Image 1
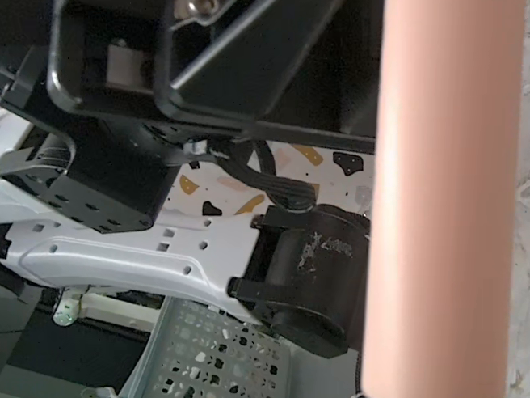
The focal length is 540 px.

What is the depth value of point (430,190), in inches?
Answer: 3.2
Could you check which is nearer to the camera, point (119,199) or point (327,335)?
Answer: point (119,199)
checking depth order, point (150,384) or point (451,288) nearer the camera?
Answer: point (451,288)
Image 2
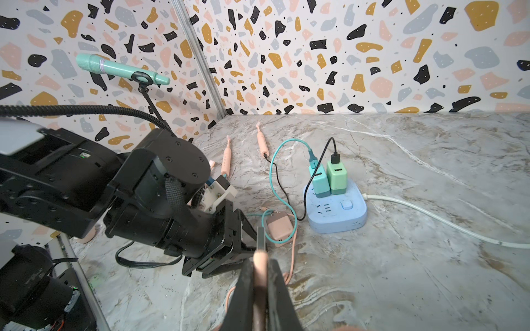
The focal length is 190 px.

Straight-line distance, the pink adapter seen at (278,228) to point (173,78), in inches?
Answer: 29.1
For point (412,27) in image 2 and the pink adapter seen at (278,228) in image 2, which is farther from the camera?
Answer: point (412,27) in image 2
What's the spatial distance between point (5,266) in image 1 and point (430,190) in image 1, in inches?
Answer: 16.6
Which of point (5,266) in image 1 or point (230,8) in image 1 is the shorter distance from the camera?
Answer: point (230,8) in image 1
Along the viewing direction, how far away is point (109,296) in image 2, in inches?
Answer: 13.7
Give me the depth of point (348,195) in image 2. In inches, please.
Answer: 12.8
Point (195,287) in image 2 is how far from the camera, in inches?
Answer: 12.4
